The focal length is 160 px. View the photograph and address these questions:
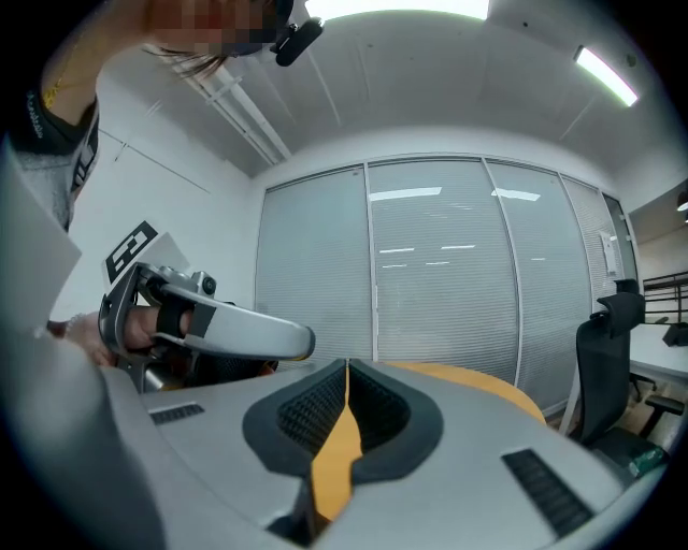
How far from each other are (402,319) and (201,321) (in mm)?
1118

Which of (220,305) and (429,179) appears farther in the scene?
(429,179)

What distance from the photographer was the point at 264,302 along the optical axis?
1.34 metres

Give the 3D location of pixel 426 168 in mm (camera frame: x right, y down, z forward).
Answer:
(670, -920, 1126)

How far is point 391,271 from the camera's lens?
1111 millimetres

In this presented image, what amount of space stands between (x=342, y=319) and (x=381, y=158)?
138.1 centimetres

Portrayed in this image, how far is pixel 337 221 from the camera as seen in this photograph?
1.26 meters

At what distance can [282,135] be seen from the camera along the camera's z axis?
159.7 cm

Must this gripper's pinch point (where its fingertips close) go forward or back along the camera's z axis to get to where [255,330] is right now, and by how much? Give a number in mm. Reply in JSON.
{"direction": "back", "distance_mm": 23}

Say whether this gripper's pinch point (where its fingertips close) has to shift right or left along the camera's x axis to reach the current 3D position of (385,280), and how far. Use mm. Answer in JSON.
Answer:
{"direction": "right", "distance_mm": 281}

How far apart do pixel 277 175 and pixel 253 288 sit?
1.21 meters

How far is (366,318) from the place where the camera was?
3.647 ft

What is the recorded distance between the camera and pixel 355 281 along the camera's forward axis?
1.16 meters

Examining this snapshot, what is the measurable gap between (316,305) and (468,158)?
5.952 ft

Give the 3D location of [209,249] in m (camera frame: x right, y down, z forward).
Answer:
(-1.197, -0.244, 1.158)

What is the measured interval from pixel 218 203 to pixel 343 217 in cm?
121.5

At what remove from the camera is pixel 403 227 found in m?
1.12

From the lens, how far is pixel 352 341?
111.5 cm

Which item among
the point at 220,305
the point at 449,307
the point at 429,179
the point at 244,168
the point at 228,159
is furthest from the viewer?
the point at 244,168

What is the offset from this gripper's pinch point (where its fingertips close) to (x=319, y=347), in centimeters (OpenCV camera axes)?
(-19.4, 47.8, 105.9)

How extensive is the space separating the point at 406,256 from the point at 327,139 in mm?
1500

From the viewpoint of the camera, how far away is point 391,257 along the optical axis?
3.679ft

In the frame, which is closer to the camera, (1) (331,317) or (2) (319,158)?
(1) (331,317)

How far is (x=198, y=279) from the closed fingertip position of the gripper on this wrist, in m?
0.14

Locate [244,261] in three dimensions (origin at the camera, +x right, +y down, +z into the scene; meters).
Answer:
(-0.994, -0.157, 1.430)

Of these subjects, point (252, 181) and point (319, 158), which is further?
point (252, 181)

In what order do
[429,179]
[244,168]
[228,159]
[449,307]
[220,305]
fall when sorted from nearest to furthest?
[220,305]
[449,307]
[429,179]
[228,159]
[244,168]
